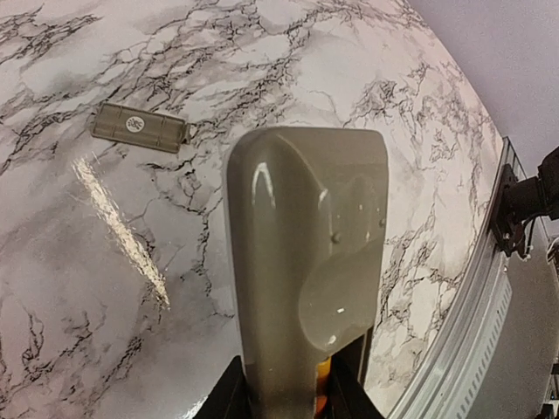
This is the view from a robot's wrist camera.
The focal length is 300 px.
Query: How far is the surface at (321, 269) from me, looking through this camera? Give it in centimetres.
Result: The surface at (321, 269) sits about 6.8 centimetres away.
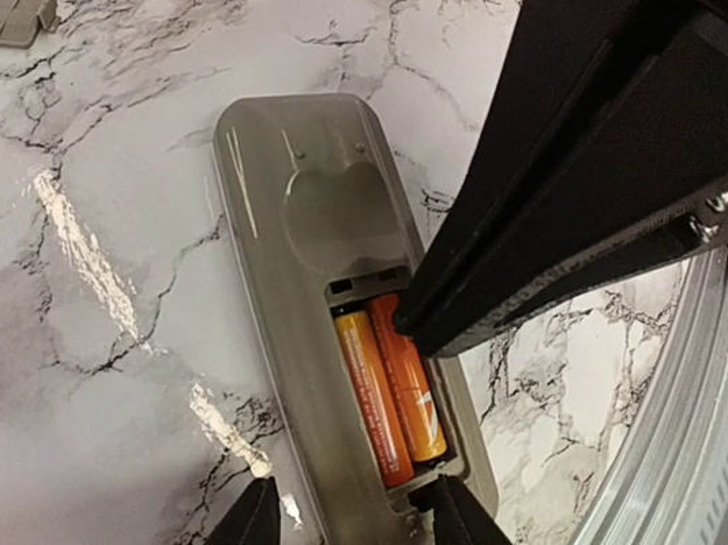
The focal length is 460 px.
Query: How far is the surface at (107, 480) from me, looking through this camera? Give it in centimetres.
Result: The surface at (107, 480) sits about 9.0 centimetres away.
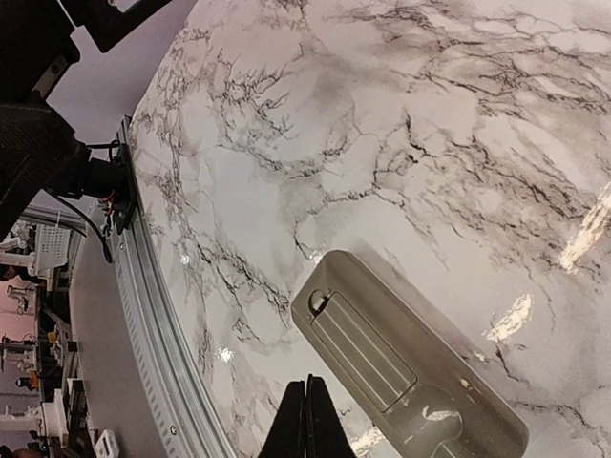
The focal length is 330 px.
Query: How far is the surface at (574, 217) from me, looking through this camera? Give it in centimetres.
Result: The surface at (574, 217) sits about 10.0 centimetres away.
